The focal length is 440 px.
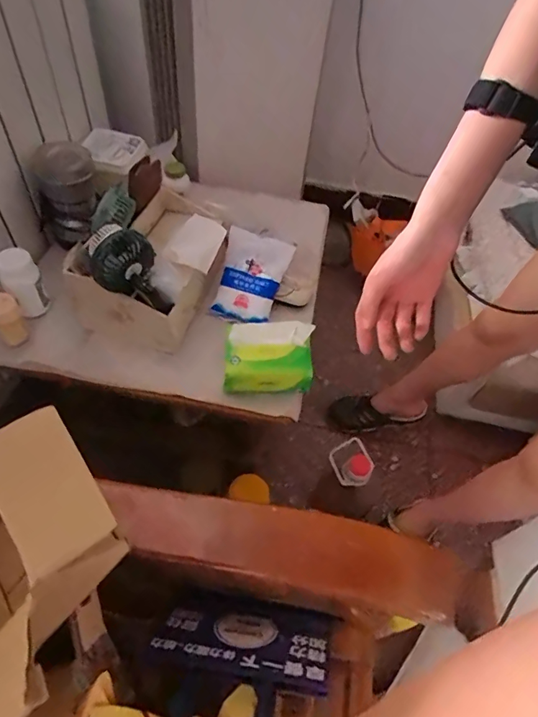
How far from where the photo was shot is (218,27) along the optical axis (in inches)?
38.42

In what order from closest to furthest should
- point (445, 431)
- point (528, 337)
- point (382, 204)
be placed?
point (528, 337) → point (445, 431) → point (382, 204)

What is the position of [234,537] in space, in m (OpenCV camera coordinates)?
(-0.040, 0.210, 0.522)

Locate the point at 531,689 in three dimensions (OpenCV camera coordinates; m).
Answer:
(0.091, 0.114, 0.154)

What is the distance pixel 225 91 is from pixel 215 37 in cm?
11.2

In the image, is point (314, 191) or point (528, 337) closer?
point (528, 337)

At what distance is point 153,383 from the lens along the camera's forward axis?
2.359 feet

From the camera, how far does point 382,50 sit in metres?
1.35

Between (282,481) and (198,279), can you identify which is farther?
(282,481)

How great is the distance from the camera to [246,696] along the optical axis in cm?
53.1

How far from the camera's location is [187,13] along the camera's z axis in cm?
90.4

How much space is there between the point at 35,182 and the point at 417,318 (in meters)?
0.81

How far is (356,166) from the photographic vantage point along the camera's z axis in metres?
1.54

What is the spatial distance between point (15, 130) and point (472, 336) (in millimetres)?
983

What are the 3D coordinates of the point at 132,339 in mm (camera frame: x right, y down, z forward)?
(-214, -30, 696)

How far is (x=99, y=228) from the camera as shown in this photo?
65.5 centimetres

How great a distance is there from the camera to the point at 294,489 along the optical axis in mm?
1105

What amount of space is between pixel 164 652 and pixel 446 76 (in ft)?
5.70

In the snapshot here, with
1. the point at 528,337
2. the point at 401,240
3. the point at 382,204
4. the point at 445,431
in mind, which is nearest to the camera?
the point at 401,240

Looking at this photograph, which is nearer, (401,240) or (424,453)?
(401,240)

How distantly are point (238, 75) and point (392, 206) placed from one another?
849 millimetres

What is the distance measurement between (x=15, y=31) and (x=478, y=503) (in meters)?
1.21

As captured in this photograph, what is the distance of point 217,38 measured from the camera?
0.99 metres
